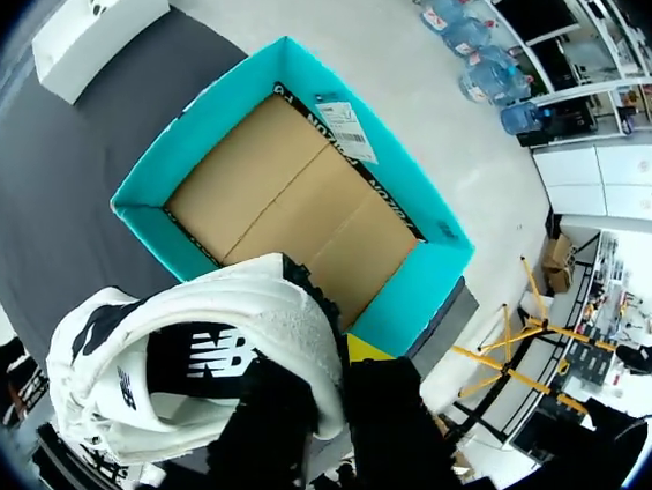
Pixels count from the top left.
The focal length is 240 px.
I want to know how far the shoebox located at (280,199) is from the camera.
Roughly 38.4 cm
Quick one: depth of the spot at pixel (491,210)?
Roughly 155.2 cm
Can you measure the spot at pixel (239,239) to the spot at pixel (491,210)?
Roughly 186.0 cm
Who's farther from the camera here, the spot at pixel (239,239) or the spot at pixel (362,90)?
The spot at pixel (362,90)
Depth reading at the spot at pixel (394,238)?
Roughly 44.4 cm
distance from camera to the spot at pixel (437,218)?
Roughly 33.4 cm
I want to know how far the spot at pixel (369,74) is from the camera.
Roughly 118.9 cm
